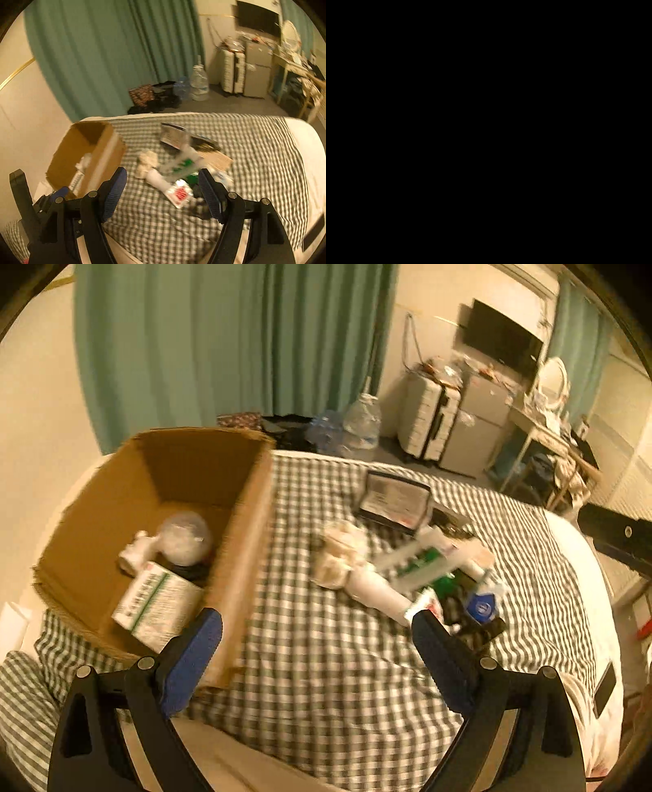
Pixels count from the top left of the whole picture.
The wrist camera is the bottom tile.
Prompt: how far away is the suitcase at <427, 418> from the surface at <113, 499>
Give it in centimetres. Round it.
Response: 167 centimetres

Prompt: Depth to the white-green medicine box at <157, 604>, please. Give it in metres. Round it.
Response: 0.19 metres

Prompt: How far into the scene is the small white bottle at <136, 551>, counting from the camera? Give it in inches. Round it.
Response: 11 inches

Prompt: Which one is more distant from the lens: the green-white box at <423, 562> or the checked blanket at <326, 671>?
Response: the green-white box

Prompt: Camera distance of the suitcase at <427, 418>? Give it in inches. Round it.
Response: 54 inches

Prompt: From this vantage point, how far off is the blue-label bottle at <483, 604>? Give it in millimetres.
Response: 283 millimetres

